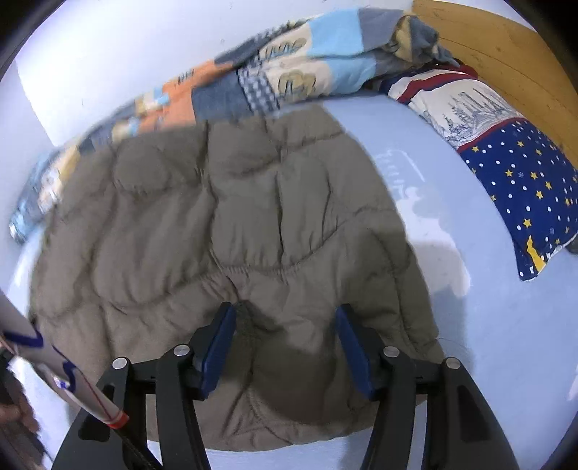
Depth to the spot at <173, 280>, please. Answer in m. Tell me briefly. Roughly 0.120 meters.
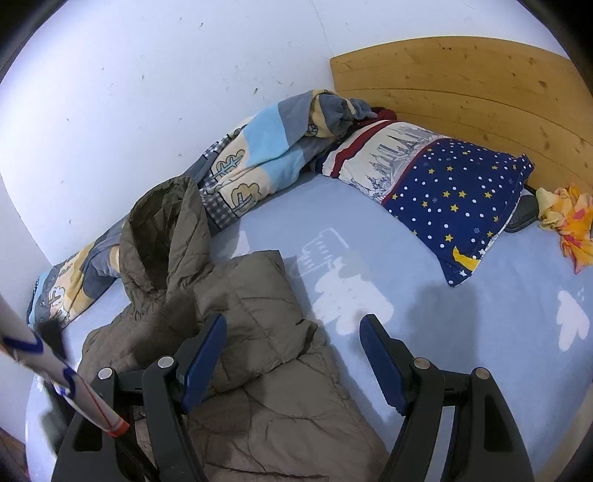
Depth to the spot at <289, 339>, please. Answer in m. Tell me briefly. Roughly 0.264 meters.
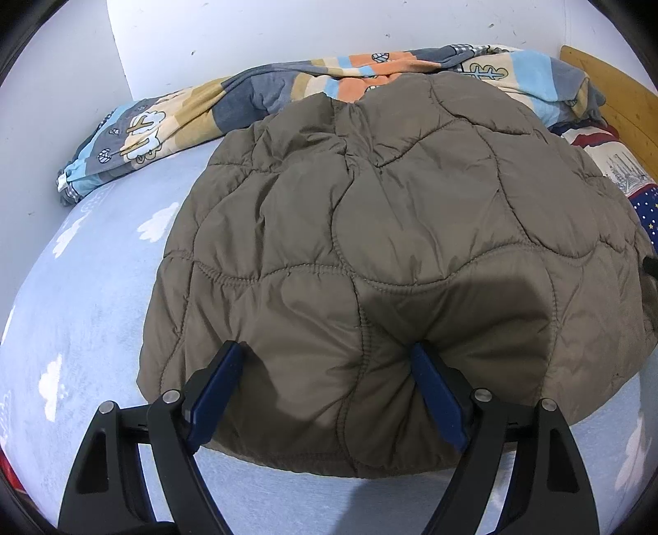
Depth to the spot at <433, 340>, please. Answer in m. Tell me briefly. Roughly 0.105 meters.
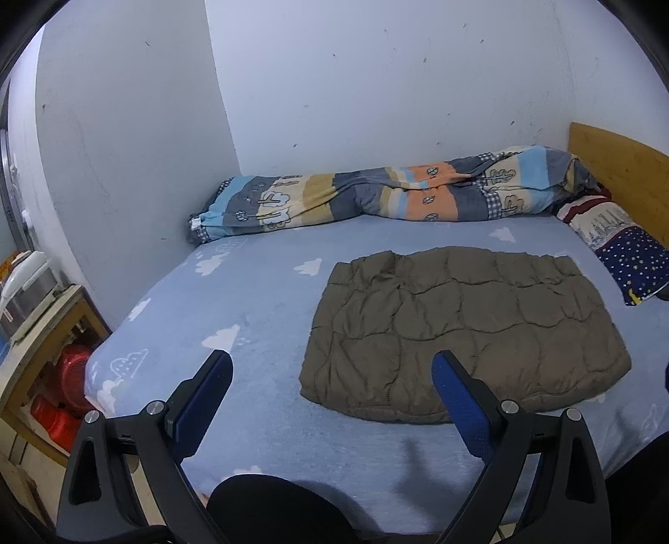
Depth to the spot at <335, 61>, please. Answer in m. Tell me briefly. Roughly 0.907 meters.
